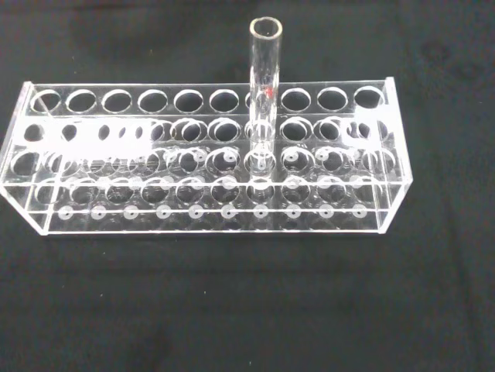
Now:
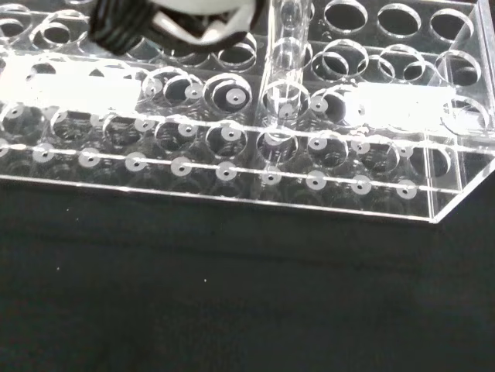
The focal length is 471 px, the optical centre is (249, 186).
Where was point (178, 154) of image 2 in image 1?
[193, 204]
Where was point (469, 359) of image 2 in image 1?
[413, 329]
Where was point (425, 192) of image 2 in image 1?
[372, 212]
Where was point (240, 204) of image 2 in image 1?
[243, 234]
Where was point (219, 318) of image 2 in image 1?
[232, 316]
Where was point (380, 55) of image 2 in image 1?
[323, 123]
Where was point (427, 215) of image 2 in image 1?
[376, 228]
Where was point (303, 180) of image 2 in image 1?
[284, 212]
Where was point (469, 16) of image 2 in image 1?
[382, 89]
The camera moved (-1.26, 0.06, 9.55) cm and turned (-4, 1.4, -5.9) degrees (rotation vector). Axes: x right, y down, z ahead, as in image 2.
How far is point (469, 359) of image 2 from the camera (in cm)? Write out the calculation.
In image 1: (413, 329)
Lens distortion: small
Without the rotation = (413, 329) rotated by (4, -1.4, 5.9) degrees = (384, 308)
Shift in x = 384 − 469 = -85 px
Pixels from centre = 384 − 249 = 135 px
Depth = (focal length × move right − pixels from centre × move ahead) / shift = (471 × (-1.26) − 135 × 9.55) / (-85) = (-593.46 − 1289.25) / (-85) = -1882.71 / (-85) = 22.1 cm
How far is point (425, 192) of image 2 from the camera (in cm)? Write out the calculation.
In image 1: (372, 212)
Lens distortion: small
Without the rotation = (372, 212) rotated by (4, -1.4, 5.9) degrees = (358, 191)
Shift in x = 358 − 425 = -67 px
Pixels from centre = 358 − 249 = 109 px
Depth = (focal length × move right − pixels from centre × move ahead) / shift = (471 × (-1.26) − 109 × 9.55) / (-67) = (-593.46 − 1040.95) / (-67) = -1634.41 / (-67) = 24.4 cm
